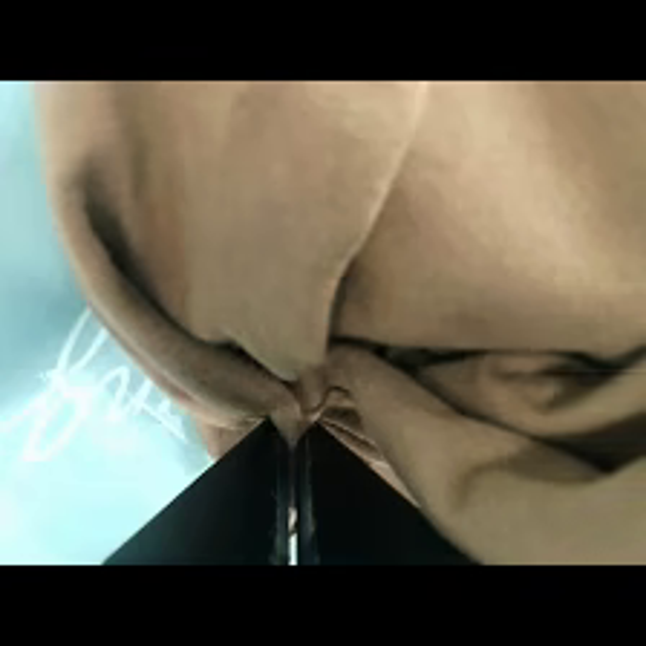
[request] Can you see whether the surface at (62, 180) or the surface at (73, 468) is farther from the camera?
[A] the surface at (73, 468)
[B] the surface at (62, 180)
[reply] A
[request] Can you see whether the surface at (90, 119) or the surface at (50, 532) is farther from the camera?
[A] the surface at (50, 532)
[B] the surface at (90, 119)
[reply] A
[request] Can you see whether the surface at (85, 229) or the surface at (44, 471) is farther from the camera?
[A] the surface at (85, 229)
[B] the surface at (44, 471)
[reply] B
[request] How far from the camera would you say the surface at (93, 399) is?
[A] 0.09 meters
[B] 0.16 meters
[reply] B
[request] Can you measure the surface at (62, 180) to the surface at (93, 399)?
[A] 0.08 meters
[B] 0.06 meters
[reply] B
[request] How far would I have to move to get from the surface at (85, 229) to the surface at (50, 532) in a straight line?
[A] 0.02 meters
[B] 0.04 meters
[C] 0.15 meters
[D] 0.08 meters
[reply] D
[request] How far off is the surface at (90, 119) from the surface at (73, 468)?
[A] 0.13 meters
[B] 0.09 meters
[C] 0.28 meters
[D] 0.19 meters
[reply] B
